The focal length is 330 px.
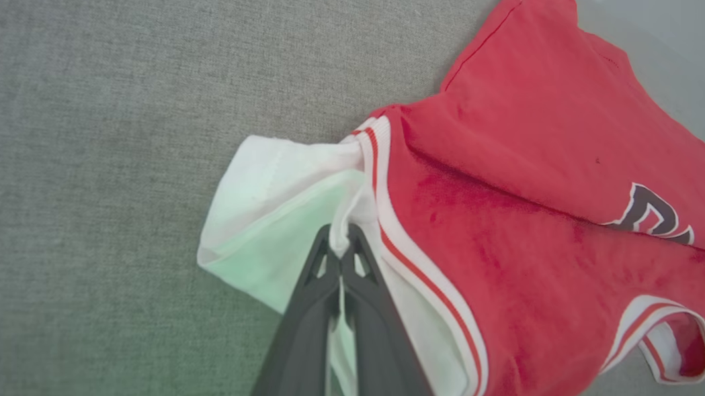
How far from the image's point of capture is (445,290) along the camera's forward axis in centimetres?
12.0

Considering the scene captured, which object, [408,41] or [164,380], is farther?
[408,41]

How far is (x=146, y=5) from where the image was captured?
132mm

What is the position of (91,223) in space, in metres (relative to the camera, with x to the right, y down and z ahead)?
(-0.089, 0.009, 0.109)

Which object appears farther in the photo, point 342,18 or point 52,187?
point 342,18

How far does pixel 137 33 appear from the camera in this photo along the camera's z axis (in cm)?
12.8

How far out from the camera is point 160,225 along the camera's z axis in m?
0.12

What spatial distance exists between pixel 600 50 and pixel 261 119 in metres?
0.28

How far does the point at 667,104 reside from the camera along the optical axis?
270 millimetres

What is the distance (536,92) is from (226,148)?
0.597ft

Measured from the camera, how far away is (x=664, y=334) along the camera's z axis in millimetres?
192

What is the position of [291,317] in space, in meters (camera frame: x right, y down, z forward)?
(-0.012, 0.024, 0.068)

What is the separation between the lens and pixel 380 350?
6.3 centimetres

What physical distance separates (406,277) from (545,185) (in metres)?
0.10

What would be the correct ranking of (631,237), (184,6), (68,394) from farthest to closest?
(631,237) > (184,6) > (68,394)

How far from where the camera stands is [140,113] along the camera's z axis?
0.12 m

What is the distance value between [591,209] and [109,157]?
22.7 cm

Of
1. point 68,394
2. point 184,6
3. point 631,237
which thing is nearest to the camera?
point 68,394

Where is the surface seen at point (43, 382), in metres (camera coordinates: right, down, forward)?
(-0.097, 0.058, 0.098)

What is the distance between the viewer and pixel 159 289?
113mm

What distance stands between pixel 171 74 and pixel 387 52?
104mm

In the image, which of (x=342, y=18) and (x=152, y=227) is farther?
(x=342, y=18)

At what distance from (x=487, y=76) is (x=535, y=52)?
0.06 m
